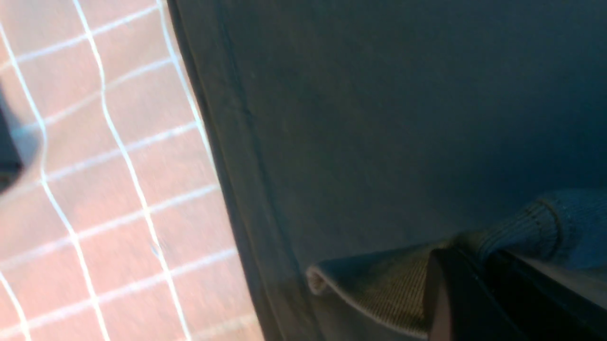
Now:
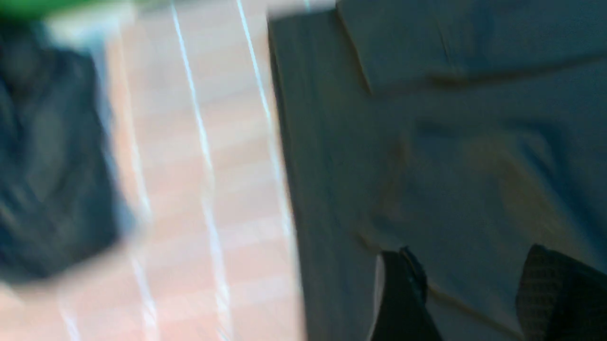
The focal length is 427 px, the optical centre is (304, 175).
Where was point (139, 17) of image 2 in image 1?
out of view
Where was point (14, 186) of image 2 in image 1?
out of view
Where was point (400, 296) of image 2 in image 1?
on the gripper
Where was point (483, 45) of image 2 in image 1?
out of view
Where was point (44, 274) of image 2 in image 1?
out of view
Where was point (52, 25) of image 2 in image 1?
out of view
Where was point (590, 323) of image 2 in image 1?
on the gripper
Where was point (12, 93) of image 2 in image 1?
out of view
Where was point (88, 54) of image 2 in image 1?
out of view
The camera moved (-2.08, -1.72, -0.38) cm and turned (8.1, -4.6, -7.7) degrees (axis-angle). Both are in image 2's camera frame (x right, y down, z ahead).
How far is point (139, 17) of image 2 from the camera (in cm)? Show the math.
In image 1: out of view, so can't triangulate
Depth by eye ≈ 30.4 cm
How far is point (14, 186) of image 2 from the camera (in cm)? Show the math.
In image 1: out of view, so can't triangulate
Depth by eye ≈ 28.4 cm
